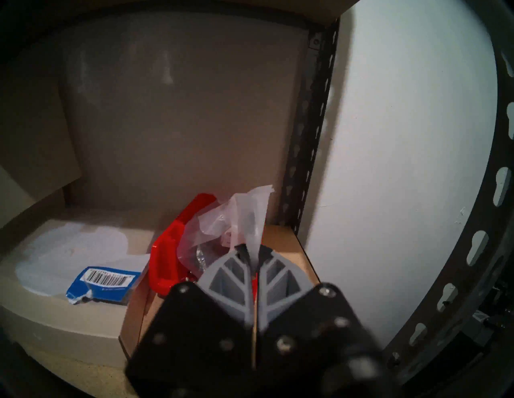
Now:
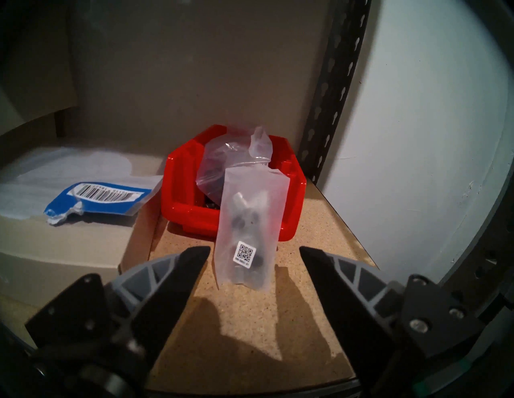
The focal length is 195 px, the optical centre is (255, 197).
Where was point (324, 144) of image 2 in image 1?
[301, 199]
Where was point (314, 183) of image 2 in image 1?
[295, 233]
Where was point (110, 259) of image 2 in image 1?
[113, 332]
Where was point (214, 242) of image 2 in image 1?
hidden
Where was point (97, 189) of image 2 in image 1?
[101, 274]
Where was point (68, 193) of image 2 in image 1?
[81, 278]
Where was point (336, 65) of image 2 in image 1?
[305, 130]
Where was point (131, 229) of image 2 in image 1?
[126, 307]
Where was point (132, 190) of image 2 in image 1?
[127, 274]
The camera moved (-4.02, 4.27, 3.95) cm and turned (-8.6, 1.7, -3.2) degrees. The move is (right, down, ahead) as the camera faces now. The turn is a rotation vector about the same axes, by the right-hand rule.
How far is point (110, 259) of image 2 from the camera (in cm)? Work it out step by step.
Match in image 1: (113, 332)
Lens distortion: too large to triangulate
Depth ≈ 8.5 cm
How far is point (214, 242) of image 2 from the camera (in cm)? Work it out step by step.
Match in image 1: hidden, so can't triangulate
Depth ≈ 17.4 cm
